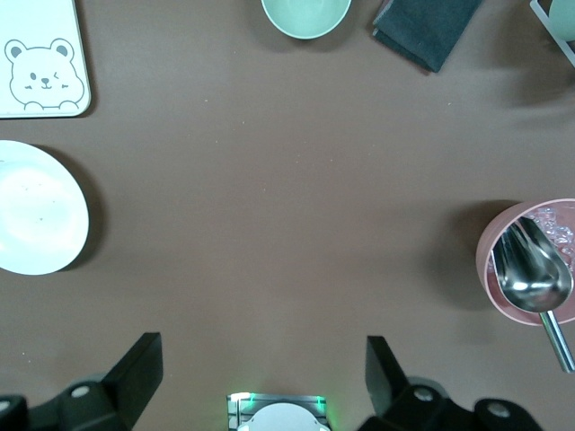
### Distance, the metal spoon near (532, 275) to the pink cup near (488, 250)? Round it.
10 cm

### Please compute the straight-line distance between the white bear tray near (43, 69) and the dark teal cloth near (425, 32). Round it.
57 cm

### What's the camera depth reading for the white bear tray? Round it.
53 cm

